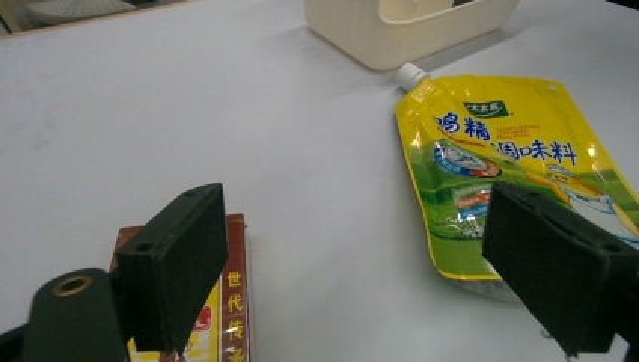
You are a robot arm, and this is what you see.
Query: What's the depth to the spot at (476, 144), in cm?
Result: Roughly 23.0 centimetres from the viewpoint.
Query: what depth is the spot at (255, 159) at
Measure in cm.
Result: I'd say 22.3 centimetres.
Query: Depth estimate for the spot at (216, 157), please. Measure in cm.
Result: About 22.2 centimetres from the camera.
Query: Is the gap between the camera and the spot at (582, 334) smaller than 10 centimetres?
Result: yes
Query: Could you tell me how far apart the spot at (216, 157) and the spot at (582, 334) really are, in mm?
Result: About 205 millimetres apart.
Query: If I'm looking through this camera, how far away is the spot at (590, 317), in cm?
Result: Close to 6.2 centimetres.
